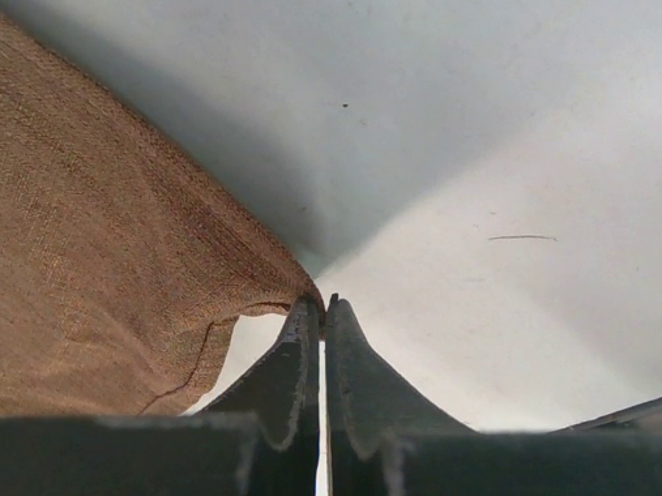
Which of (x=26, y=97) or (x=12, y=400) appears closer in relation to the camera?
(x=26, y=97)

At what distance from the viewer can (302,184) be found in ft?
0.46

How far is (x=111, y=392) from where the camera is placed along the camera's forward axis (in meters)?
0.24

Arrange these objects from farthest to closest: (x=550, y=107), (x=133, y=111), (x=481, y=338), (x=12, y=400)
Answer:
(x=12, y=400) → (x=481, y=338) → (x=133, y=111) → (x=550, y=107)

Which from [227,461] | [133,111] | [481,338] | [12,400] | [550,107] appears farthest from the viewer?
[12,400]

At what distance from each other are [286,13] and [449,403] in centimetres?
14.3

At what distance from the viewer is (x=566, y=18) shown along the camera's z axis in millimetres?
100

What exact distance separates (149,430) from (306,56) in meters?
0.10

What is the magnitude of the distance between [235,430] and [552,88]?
0.326 feet

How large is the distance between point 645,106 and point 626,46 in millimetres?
14

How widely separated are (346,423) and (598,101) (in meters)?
0.08

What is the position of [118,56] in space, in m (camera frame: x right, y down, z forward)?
(-0.047, -0.042, 0.124)

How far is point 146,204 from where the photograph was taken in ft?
0.50

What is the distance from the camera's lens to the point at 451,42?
107 millimetres

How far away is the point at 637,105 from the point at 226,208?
9.6cm

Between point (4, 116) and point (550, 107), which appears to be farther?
point (4, 116)

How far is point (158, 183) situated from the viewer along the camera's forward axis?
0.15 meters

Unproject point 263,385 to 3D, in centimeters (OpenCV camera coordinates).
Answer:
(-1.1, 2.2, 9.0)

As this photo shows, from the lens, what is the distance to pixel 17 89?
0.13 meters

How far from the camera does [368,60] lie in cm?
11.3

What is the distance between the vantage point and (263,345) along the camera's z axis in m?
0.19

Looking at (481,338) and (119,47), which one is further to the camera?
(481,338)

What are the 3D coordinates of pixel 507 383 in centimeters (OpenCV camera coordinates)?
(5.7, 4.4, 18.2)
